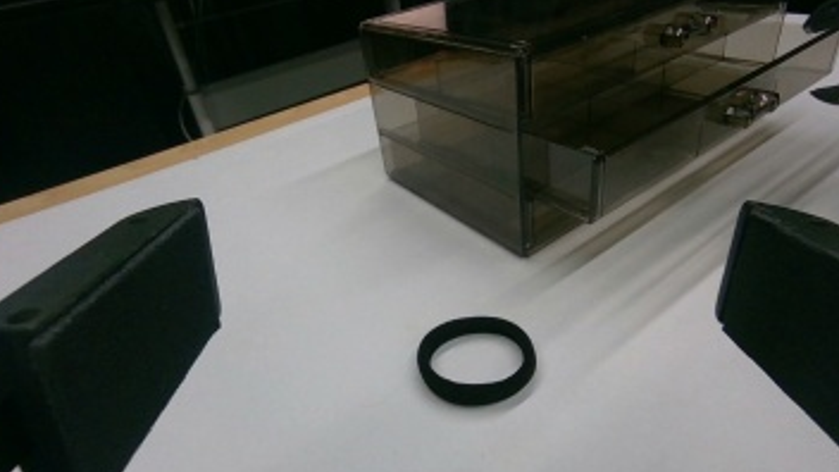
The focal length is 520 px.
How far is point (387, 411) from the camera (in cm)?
19.6
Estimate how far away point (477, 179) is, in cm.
26.5
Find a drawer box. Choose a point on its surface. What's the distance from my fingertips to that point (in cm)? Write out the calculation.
Where the fingertips would meet: pixel (454, 213), depth ~ 10.8 cm
Drawer box: pixel (566, 79), depth ~ 23.0 cm
Ahead = object depth - fingertip depth = 23.0 - 10.8 = 12.2 cm
Right of the fingertips ~ 5.5 cm
Down from the fingertips ~ -6.5 cm
Straight-line distance = sqrt(ahead**2 + right**2 + down**2) = sqrt(12.2**2 + 5.5**2 + (-6.5)**2) = 14.9 cm
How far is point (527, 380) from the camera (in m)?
0.195
